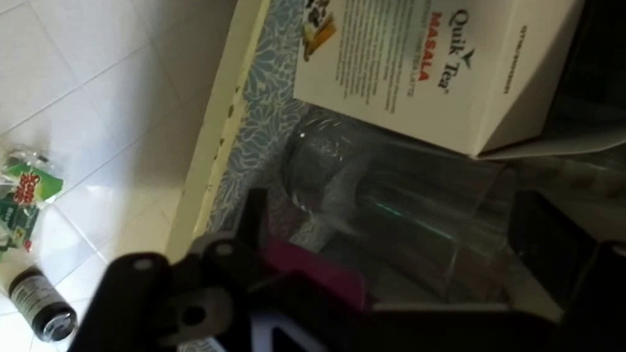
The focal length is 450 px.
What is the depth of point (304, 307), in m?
0.087
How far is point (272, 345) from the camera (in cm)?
9.8
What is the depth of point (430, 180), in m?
0.271
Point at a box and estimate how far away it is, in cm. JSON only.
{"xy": [442, 21], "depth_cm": 21.8}
